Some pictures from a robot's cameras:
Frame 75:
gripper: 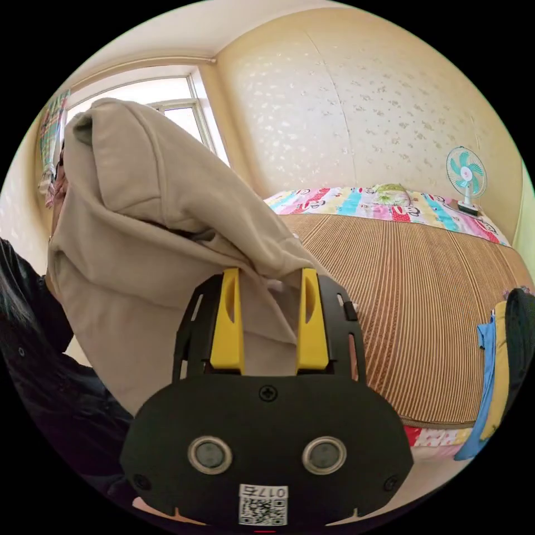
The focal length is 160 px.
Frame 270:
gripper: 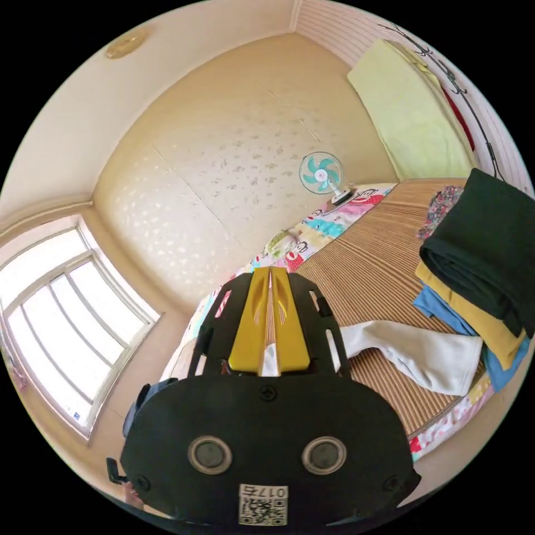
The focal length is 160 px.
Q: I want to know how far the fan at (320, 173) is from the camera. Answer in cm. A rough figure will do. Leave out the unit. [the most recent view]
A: 129
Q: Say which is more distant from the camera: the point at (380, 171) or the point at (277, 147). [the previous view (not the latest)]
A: point at (277, 147)
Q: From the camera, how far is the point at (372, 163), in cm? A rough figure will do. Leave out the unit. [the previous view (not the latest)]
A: 112
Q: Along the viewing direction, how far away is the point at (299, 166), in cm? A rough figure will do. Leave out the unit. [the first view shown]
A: 160
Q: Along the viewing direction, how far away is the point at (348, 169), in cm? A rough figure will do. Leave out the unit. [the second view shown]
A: 148
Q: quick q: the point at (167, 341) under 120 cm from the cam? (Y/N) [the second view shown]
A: N
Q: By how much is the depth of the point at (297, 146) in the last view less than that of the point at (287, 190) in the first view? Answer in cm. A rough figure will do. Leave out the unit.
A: 48
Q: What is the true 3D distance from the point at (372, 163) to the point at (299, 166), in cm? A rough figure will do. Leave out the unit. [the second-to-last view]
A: 84
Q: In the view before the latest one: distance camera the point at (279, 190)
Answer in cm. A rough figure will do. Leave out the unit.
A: 197
